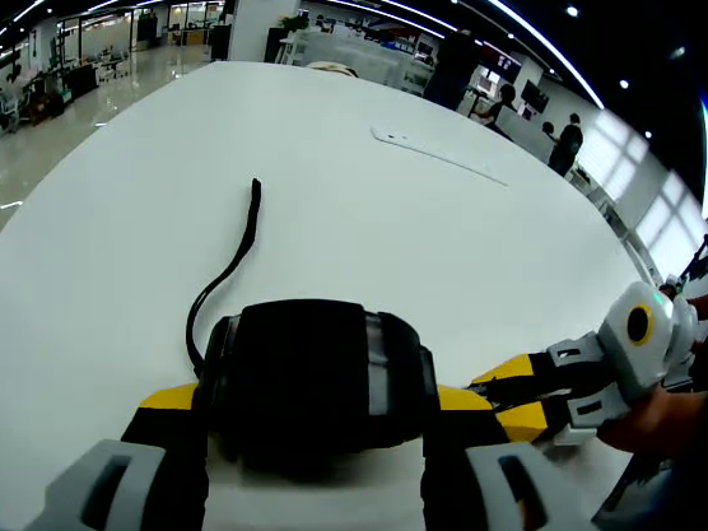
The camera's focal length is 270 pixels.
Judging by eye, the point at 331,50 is 85 centimetres from the camera.
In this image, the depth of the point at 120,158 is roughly 20 centimetres.
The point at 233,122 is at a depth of 31 centimetres.
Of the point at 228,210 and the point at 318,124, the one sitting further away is the point at 318,124.
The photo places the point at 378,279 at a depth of 20 centimetres.
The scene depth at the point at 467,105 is 300 centimetres.
